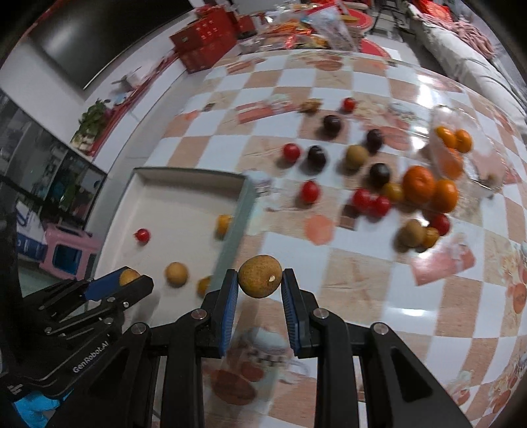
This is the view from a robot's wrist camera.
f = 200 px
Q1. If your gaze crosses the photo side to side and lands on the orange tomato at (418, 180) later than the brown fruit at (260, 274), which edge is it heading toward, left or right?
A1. Right

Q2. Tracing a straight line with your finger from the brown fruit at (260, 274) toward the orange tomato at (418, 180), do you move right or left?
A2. Right

